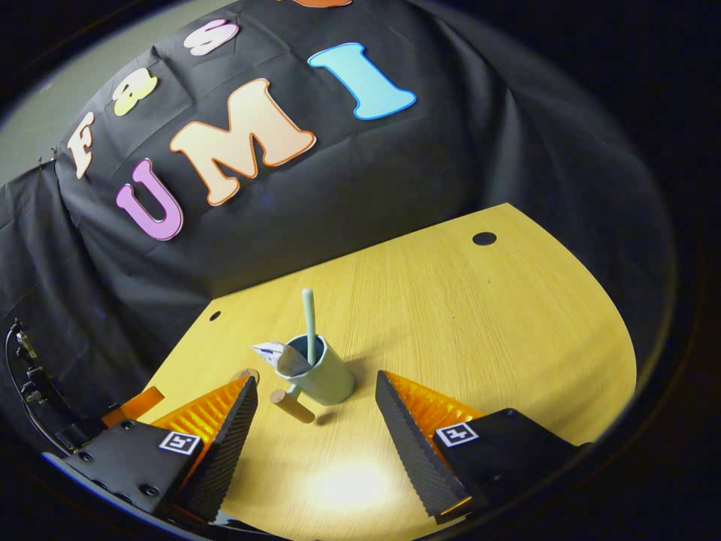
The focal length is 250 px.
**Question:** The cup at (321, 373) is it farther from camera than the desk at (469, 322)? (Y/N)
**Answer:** N.

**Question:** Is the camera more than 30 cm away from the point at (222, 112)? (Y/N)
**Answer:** Y.

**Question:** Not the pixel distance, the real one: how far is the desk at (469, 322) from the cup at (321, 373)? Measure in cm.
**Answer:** 21.8 cm.

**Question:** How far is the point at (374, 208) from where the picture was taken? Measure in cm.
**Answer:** 61.5 cm.

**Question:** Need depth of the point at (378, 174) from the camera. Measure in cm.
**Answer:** 56.7 cm.

